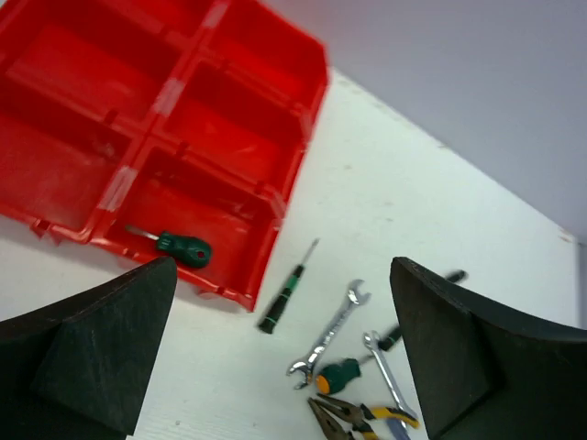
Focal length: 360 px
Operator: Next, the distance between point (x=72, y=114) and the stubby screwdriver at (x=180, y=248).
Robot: The distance is about 6.3 in.
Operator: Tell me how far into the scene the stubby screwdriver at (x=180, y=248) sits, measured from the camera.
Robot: I'd estimate 14.7 in.
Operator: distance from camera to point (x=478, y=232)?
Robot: Approximately 26.1 in.
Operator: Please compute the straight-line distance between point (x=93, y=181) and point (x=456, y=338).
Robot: Around 15.6 in.
